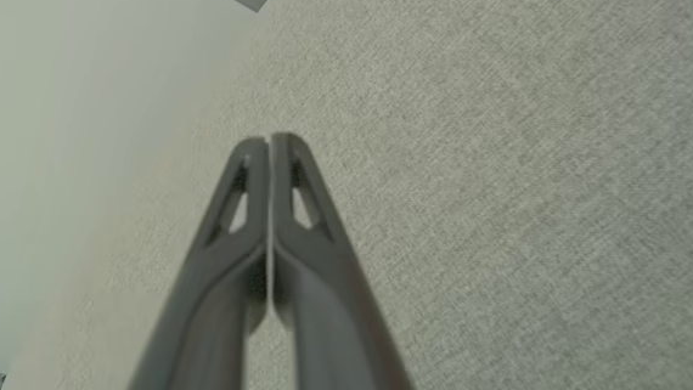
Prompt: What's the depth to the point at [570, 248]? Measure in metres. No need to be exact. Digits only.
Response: 0.18

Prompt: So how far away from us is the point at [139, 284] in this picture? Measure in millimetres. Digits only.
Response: 397

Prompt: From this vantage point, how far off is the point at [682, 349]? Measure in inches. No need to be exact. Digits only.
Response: 6

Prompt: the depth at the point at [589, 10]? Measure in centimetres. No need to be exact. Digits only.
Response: 20

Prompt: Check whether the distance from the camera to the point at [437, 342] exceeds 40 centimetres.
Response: no

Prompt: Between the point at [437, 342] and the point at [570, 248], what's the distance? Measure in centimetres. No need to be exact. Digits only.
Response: 5

